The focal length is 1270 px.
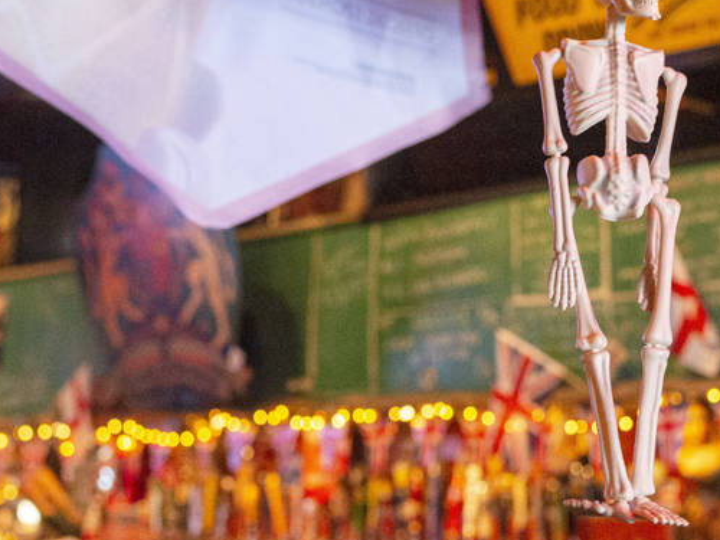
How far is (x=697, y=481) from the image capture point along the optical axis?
569 centimetres

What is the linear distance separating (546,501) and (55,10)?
463 centimetres

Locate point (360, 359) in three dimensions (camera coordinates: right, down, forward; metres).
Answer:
(0.01, 0.49, 7.02)

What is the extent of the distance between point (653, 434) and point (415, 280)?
5547 mm

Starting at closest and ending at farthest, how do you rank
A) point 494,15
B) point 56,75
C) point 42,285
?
point 56,75 → point 494,15 → point 42,285

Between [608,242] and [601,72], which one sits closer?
[601,72]

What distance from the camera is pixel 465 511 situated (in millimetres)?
6531

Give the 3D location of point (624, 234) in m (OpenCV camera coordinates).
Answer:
(1.27, -0.17, 6.07)

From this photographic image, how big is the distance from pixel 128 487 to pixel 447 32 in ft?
20.0

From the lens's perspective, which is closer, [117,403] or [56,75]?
[56,75]

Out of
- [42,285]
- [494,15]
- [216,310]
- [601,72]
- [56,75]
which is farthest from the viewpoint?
[42,285]

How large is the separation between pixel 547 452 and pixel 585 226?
1.10m

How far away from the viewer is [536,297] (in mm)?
6339

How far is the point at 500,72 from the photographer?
5917mm

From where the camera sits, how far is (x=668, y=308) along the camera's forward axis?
4.39 ft

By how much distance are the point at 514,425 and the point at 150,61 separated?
164 inches

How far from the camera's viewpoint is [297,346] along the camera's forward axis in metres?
7.34

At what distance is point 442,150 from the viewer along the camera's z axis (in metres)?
7.04

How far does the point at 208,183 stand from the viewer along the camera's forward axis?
2304mm

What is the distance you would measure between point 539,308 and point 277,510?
218cm

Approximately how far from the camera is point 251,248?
7791mm

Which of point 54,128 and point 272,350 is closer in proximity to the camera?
point 272,350

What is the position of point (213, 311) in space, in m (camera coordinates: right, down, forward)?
(-0.81, 0.23, 7.08)
